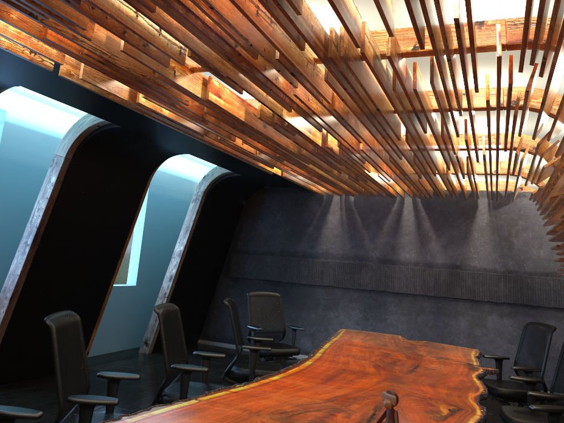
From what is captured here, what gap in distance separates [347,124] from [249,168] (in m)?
3.73

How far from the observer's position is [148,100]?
4.47 m

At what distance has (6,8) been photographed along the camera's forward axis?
2.97 meters

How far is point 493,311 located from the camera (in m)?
9.01

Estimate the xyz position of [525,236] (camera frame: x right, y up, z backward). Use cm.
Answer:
(396, -38, -893)

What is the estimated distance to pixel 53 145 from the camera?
7.57m

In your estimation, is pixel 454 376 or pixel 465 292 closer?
pixel 454 376

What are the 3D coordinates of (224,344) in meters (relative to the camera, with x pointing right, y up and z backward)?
(-1.10, -2.47, -10.61)

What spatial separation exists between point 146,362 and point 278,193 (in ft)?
12.6

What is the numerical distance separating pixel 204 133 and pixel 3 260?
338cm

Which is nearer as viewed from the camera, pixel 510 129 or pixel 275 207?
pixel 510 129

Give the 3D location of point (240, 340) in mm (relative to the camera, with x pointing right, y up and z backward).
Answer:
(-457, -1372, -6053)

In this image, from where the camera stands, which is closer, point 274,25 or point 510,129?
point 274,25

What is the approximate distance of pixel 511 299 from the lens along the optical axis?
29.2 feet

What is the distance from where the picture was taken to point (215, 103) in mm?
4400

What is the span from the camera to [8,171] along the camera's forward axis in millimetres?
6893

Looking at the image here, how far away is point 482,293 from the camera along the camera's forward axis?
29.8ft

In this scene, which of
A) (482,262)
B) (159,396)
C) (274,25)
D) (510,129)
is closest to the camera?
(274,25)

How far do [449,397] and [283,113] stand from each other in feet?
8.41

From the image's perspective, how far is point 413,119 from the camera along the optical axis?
460cm

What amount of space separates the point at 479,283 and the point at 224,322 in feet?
15.4

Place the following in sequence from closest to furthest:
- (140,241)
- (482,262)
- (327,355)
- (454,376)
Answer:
(454,376), (327,355), (482,262), (140,241)

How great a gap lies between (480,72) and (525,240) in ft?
15.6
